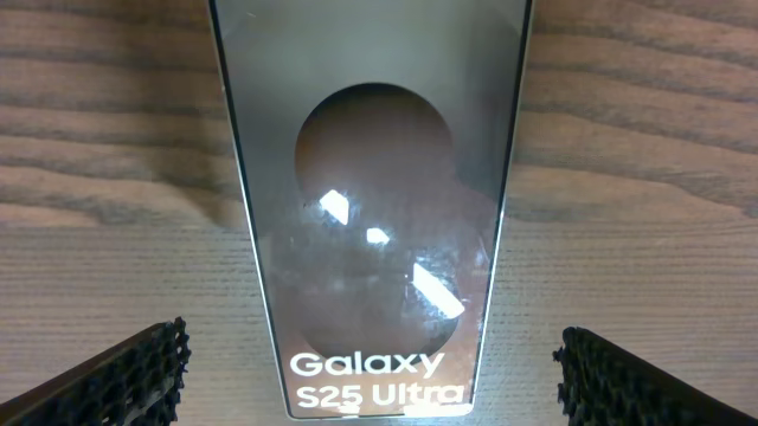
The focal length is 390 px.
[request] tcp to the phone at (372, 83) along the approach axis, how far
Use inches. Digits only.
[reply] 1.3
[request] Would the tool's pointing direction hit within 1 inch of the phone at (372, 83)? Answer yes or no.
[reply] no
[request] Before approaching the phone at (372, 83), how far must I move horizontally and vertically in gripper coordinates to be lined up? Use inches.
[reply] left: 0.1; up: 2.3
